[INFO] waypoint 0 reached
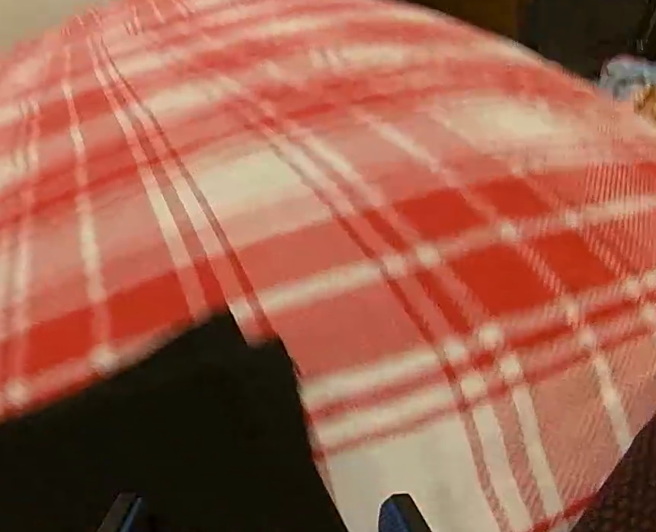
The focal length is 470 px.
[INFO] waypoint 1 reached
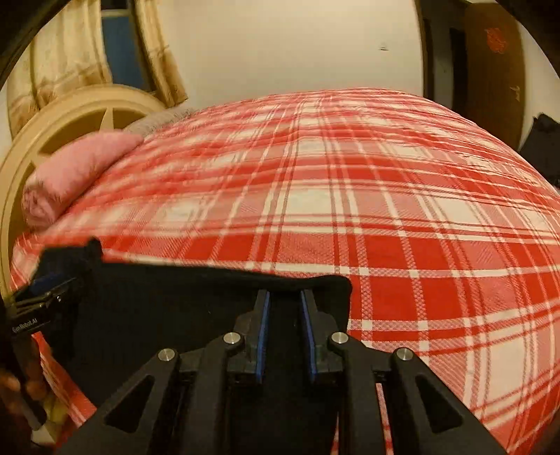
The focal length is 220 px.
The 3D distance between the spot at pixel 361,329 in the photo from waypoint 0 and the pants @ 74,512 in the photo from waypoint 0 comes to 12.4 centimetres.
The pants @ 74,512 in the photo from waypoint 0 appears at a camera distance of 12.1 centimetres.
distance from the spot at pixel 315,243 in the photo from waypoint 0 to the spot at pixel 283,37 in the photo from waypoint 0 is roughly 39.4 centimetres
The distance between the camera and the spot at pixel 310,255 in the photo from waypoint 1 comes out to 17.4 centimetres.
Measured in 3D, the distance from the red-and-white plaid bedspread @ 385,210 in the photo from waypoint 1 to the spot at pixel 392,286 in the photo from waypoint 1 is 8.9 centimetres.
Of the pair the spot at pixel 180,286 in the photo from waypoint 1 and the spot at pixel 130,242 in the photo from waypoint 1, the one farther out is the spot at pixel 130,242 in the photo from waypoint 1.
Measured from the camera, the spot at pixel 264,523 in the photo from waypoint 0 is 12.1 centimetres away.
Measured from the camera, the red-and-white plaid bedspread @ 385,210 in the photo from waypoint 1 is 19.8 centimetres away.
